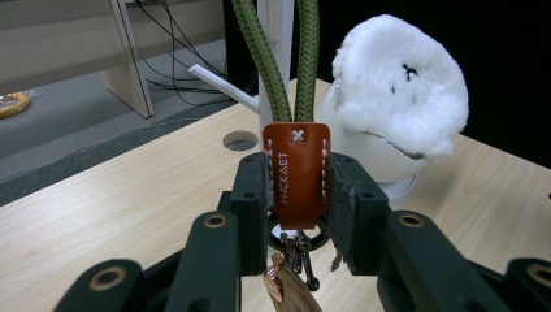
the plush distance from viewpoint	269 mm
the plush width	146 mm
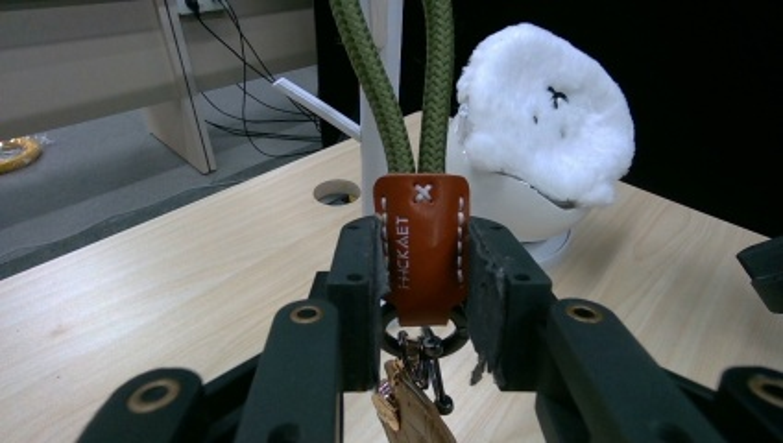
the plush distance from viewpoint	297 mm
